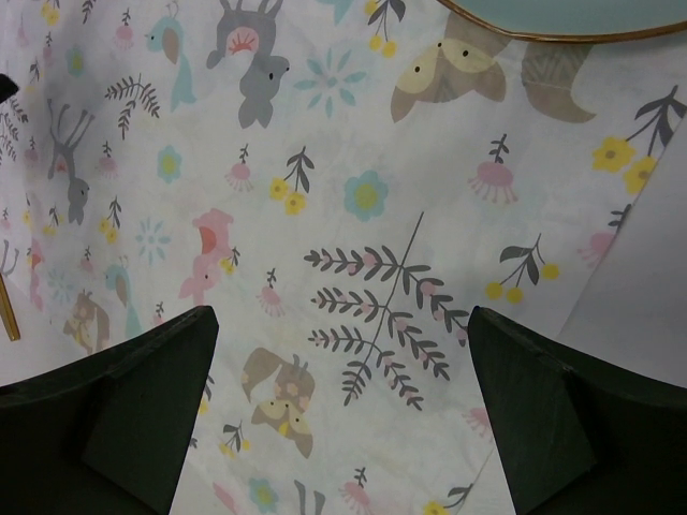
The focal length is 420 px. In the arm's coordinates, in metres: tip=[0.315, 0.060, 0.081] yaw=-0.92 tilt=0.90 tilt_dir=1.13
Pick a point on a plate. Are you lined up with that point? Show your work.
Plate: pixel (540, 20)
Spot straight below the gripper: (419, 285)
Error right in the picture ~ 0.054 m
Error up in the picture ~ 0.115 m
Picture right, in the arm's axes = (cos(yaw), sin(yaw)) = (cos(-0.92), sin(-0.92)) = (0.606, -0.796)
Picture up, in the arm's axes = (-sin(yaw), cos(yaw)) = (0.796, 0.606)
Move = error right * picture right + error up * picture up = 0.054 * (0.606, -0.796) + 0.115 * (0.796, 0.606) = (0.124, 0.027) m
Target = tip + move = (0.315, 0.060) + (0.124, 0.027) = (0.439, 0.087) m
Distance to move = sqrt(0.124**2 + 0.027**2) = 0.127 m
Lined up (within 0.02 m)? 0.127 >= 0.02, so no
